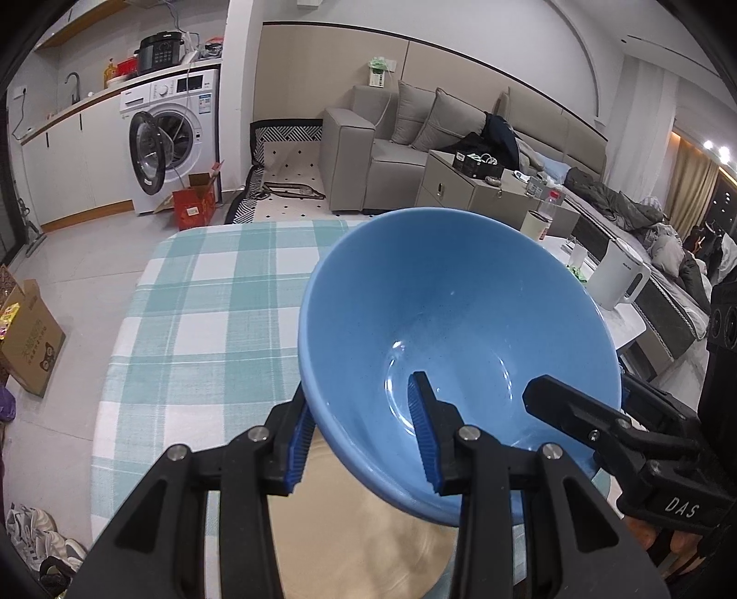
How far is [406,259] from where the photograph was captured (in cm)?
17.0

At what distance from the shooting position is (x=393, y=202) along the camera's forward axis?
1539 millimetres

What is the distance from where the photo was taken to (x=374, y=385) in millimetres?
158

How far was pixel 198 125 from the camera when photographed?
108.7 cm

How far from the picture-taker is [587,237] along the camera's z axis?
132.8 centimetres

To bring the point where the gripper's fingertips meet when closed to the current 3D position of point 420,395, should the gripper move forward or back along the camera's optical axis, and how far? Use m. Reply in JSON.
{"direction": "back", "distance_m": 0.028}

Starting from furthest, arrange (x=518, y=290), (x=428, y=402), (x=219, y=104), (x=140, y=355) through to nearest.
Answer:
1. (x=219, y=104)
2. (x=140, y=355)
3. (x=518, y=290)
4. (x=428, y=402)

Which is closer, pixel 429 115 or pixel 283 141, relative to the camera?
pixel 429 115

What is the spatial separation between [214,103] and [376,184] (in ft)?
3.372

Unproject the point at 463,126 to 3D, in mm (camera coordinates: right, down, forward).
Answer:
(617, -1141, 1459)

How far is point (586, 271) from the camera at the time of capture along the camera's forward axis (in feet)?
2.920

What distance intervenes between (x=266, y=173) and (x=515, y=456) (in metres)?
2.231

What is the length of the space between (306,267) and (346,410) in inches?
15.10

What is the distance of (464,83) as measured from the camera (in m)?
1.629

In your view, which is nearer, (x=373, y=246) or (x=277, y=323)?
(x=373, y=246)

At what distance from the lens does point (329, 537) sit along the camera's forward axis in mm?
196

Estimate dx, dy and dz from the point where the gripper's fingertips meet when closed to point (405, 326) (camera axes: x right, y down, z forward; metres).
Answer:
(0.026, -0.021, 0.054)

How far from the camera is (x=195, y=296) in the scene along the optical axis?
38.1 centimetres

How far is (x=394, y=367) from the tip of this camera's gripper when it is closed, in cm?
4.9

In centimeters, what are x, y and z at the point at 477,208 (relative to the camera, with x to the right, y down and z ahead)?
(40.9, -35.9, 94.4)

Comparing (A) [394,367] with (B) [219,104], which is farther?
(B) [219,104]

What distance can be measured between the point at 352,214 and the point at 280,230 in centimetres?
109.3

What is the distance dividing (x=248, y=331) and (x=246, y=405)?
0.109 metres

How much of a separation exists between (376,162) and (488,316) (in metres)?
1.372

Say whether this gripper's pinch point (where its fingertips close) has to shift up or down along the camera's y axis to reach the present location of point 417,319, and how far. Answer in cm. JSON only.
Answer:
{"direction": "up", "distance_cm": 2.6}

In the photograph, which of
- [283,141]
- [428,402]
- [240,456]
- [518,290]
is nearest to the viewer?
[240,456]

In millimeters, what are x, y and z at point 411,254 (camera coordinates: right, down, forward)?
(27, -32, 170)
